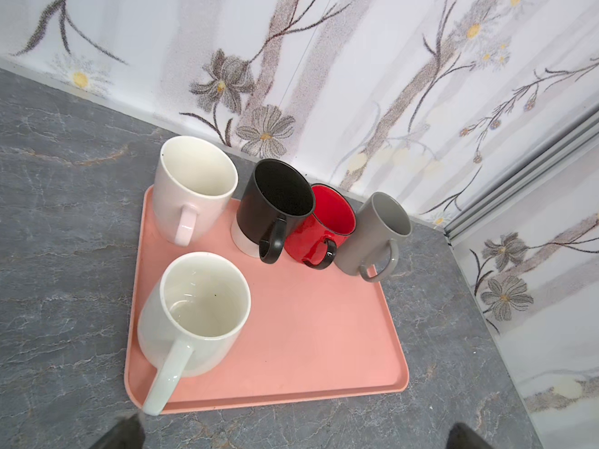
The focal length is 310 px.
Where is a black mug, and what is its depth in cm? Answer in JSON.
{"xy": [266, 206], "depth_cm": 35.0}
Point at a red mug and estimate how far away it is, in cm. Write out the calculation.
Pixel: (312, 244)
Opposite edges: (305, 264), (339, 194)
Size in the image = √((339 − 305)² + (264 − 194)²) = 78 px
Physical size ≈ 11.5 cm
Depth = focal length × physical size / size in the image = 310 × 11.5 / 78 = 45.7 cm
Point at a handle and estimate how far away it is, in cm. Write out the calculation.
Pixel: (166, 379)
Opposite edges: (149, 414), (186, 339)
Size in the image = √((186 − 149)² + (414 − 339)²) = 84 px
Physical size ≈ 6.5 cm
Depth = focal length × physical size / size in the image = 310 × 6.5 / 84 = 24.0 cm
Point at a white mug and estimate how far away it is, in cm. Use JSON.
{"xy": [197, 174], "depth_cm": 35.3}
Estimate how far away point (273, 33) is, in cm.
44.4
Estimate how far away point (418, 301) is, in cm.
59.2
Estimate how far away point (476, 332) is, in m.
0.641
